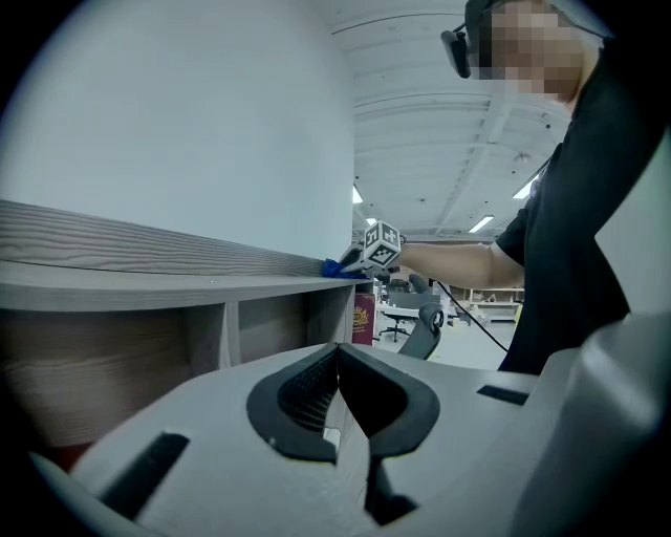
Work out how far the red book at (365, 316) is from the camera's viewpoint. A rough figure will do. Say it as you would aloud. twenty-one inches
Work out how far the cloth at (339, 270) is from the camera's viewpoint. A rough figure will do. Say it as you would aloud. eighteen inches
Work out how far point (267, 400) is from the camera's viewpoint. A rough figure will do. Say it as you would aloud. two inches
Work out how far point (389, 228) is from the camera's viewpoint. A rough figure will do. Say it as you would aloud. fourteen inches
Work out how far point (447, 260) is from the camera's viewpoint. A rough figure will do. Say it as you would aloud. thirteen inches
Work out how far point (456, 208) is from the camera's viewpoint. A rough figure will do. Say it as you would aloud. one hundred nineteen inches
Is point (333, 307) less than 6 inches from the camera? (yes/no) no
